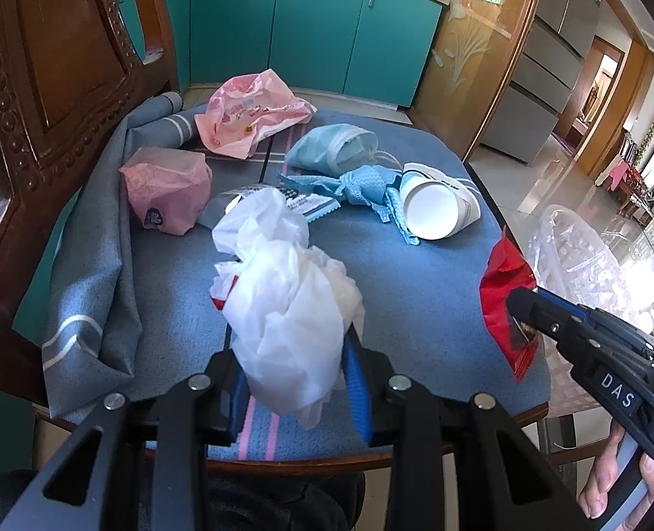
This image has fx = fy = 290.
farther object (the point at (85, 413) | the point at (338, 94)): the point at (338, 94)
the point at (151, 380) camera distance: 0.14 m
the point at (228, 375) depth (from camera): 0.08 m
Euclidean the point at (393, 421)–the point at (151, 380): 0.14 m
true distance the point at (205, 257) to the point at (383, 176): 0.17 m
